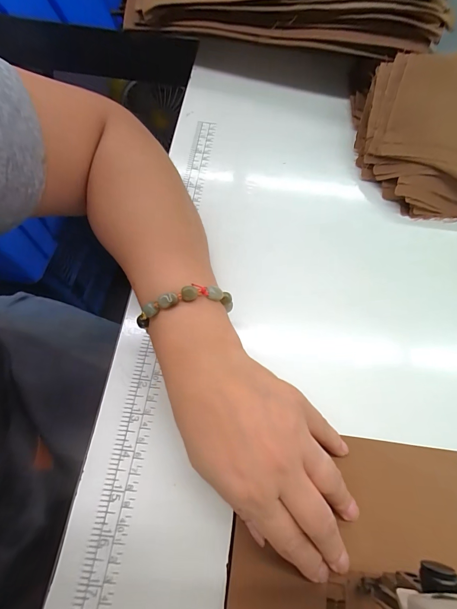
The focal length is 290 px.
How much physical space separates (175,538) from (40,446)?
0.628 feet

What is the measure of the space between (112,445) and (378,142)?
38.8 centimetres

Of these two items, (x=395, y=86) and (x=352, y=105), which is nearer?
(x=395, y=86)

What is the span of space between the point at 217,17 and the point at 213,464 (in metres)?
0.48

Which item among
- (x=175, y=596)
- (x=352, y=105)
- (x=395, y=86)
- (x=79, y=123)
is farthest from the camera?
(x=352, y=105)

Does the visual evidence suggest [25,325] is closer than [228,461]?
No

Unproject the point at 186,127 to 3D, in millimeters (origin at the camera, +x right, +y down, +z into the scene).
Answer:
(-55, -232, 382)

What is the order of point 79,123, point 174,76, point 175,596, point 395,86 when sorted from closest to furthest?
1. point 175,596
2. point 79,123
3. point 395,86
4. point 174,76

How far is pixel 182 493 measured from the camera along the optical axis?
21.4 cm

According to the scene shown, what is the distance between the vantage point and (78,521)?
20.6 centimetres

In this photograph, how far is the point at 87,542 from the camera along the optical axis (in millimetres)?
202

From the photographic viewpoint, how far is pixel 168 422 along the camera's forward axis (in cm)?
23.2

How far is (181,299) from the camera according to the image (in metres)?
0.20

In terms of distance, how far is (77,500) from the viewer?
0.688ft

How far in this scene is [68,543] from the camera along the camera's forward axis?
201 mm

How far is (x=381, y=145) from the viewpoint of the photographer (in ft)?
1.03

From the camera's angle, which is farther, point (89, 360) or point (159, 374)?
point (89, 360)

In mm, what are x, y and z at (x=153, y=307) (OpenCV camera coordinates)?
(-51, 2, 200)

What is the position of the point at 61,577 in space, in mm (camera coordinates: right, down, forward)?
(-106, 174, 194)

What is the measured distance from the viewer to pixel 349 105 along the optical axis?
1.216 feet

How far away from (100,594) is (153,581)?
32mm

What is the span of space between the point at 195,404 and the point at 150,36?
1.601 ft
